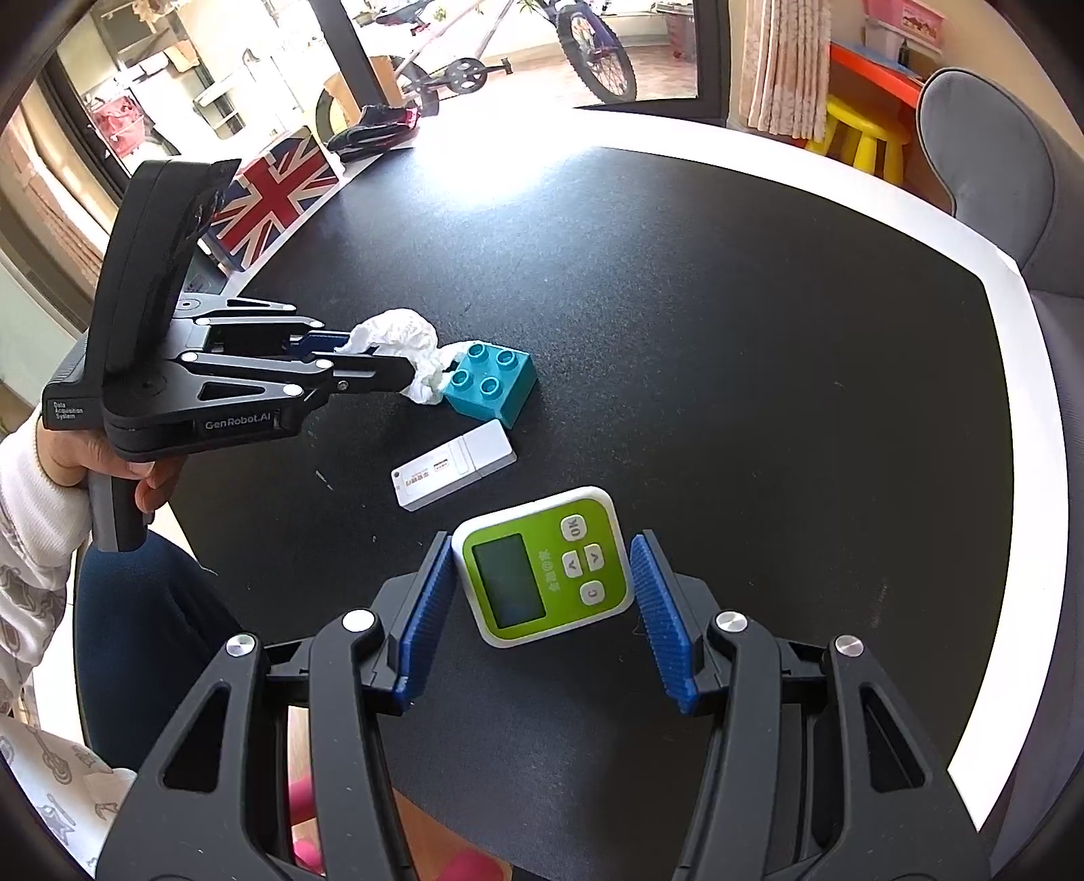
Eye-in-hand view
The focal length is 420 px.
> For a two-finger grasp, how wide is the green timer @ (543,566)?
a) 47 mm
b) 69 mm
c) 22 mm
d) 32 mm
a)
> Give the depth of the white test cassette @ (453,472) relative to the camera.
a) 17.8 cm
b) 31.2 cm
a)
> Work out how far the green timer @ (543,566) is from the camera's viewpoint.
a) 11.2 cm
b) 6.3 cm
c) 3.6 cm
a)
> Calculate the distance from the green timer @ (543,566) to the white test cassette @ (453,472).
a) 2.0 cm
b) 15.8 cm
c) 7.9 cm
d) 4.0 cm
c)
